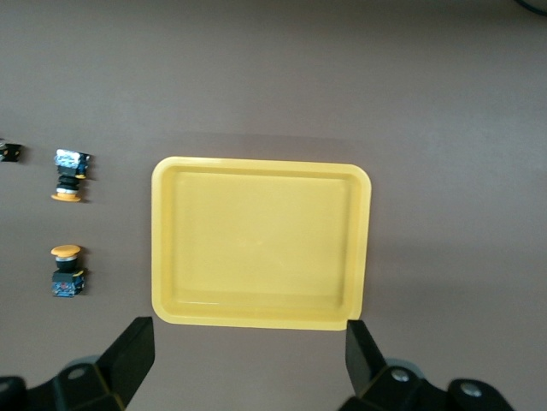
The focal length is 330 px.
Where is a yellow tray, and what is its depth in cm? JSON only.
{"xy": [259, 241], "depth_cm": 53.7}
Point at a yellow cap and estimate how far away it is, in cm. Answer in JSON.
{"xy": [63, 252], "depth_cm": 51.4}
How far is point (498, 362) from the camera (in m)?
0.562
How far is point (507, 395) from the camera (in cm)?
56.8
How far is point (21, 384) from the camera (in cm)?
10.8
